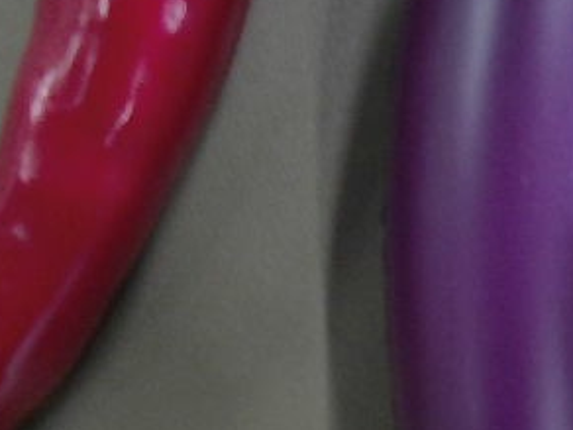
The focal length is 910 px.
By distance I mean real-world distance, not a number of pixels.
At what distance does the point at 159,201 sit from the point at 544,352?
0.220ft

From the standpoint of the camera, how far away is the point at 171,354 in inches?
6.68

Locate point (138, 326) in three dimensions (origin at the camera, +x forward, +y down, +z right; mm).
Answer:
(170, 21, -27)

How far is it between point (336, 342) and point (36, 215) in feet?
0.19

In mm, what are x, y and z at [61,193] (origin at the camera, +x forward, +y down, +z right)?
(145, -3, -34)

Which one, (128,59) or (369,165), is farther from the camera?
(369,165)

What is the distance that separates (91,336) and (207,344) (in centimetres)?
2.2

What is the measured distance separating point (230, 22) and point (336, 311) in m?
0.05

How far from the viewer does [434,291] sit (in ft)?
0.44

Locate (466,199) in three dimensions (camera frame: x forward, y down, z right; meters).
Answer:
(0.134, -0.002, 0.026)

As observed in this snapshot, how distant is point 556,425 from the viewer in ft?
0.42

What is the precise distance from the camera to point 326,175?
0.17 metres

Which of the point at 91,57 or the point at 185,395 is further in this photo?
the point at 185,395

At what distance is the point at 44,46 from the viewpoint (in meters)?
0.15

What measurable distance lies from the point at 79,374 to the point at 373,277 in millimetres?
56

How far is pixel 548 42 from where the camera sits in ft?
0.44

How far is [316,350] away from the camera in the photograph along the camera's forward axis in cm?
16.8

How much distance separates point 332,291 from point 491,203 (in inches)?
1.78

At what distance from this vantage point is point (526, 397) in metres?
0.13

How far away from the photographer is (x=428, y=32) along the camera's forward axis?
14.3cm
